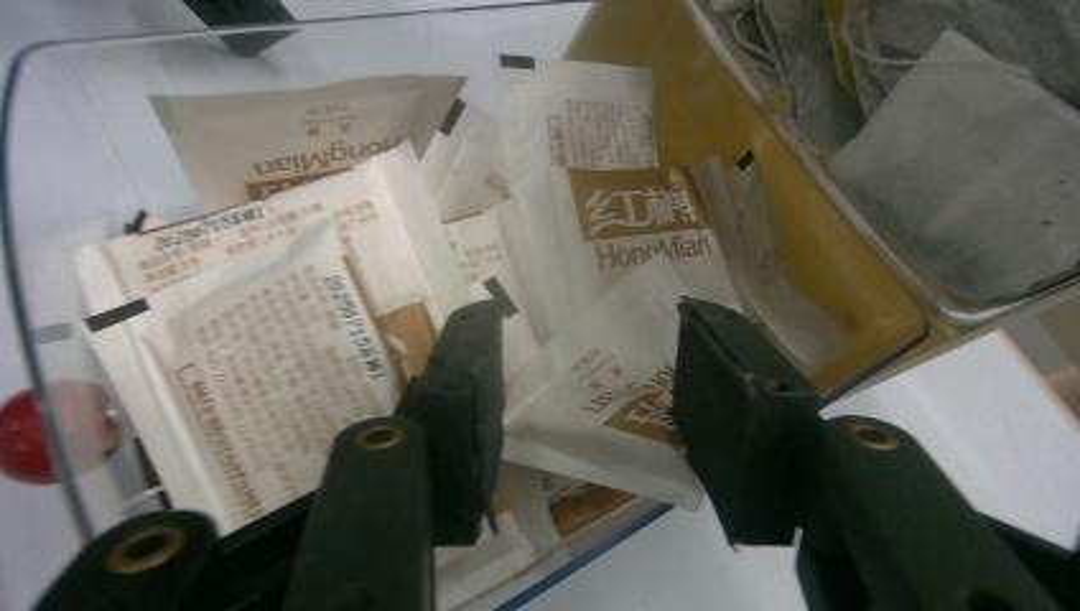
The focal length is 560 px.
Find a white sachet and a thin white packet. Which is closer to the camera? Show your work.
White sachet: pixel (245, 360), depth ≈ 9.5 cm
Thin white packet: pixel (261, 141), depth ≈ 12.8 cm
Comparison: 9.5 < 12.8
Closer: white sachet
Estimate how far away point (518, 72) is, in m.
0.148
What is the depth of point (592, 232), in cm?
13.8
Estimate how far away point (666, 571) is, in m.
0.167
